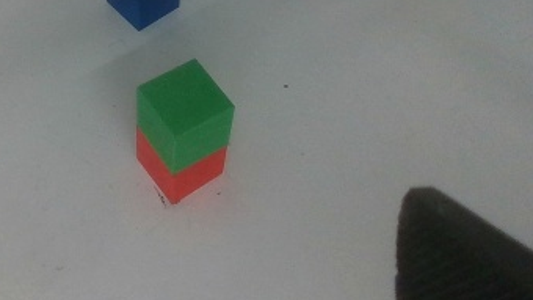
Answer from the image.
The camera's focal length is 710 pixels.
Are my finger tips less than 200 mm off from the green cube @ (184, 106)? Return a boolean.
False
